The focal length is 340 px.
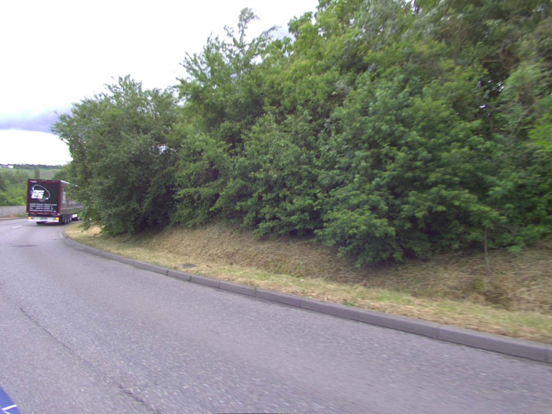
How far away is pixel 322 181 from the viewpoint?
8098 millimetres

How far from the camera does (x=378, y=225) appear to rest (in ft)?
19.4

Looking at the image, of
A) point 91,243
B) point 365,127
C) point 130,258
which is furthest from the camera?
point 91,243

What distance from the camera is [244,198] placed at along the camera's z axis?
1022 centimetres

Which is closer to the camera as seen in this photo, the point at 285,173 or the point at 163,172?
the point at 285,173

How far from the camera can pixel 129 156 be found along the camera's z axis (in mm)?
11316

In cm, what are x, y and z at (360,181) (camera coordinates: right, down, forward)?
(158, -47, 665)

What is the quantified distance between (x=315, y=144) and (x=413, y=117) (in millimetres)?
2404

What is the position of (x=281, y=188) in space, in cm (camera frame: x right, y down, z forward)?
(11, -44, 850)

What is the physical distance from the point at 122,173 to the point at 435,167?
10.1m

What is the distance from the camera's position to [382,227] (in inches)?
237

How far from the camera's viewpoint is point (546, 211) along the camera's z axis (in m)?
5.82

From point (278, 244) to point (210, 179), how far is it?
3829mm

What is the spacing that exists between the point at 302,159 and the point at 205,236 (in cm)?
461

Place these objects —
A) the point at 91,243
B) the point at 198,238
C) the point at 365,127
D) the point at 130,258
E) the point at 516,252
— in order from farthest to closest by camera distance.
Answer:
the point at 91,243 → the point at 198,238 → the point at 130,258 → the point at 365,127 → the point at 516,252

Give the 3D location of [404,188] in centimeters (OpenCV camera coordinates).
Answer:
(226, -32, 625)

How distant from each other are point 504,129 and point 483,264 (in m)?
2.61

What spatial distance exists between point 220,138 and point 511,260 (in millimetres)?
7076

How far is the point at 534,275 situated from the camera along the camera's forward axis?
5.24 metres

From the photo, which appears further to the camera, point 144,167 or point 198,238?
point 144,167

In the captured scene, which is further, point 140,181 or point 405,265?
point 140,181

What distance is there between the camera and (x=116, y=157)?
11278 mm

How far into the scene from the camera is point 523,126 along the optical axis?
24.2ft
